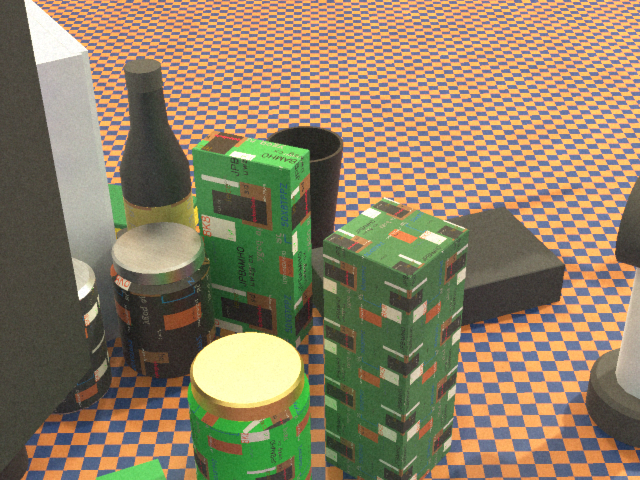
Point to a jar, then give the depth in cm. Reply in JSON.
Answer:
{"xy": [250, 410], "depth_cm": 60.1}

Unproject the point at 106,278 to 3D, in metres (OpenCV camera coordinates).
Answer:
(-0.182, 0.033, 0.831)

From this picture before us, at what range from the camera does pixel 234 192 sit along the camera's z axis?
787mm

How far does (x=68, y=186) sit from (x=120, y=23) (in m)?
0.81

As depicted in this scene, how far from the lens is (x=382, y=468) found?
69.7 cm

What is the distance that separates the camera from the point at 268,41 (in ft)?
4.74

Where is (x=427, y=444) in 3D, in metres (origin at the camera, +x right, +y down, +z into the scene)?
(0.078, 0.148, 0.706)

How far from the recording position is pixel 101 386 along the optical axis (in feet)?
2.60

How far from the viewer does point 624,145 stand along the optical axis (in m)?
1.16

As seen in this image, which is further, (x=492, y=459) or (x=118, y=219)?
(x=118, y=219)

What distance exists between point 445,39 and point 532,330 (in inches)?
27.07

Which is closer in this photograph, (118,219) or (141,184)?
(141,184)

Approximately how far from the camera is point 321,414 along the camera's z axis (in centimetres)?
78.2

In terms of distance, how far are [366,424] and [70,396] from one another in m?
0.24

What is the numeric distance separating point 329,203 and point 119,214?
21.8 centimetres

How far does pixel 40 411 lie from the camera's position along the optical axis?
2.160ft

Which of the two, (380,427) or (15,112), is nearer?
(15,112)

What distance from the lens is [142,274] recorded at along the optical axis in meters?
0.76
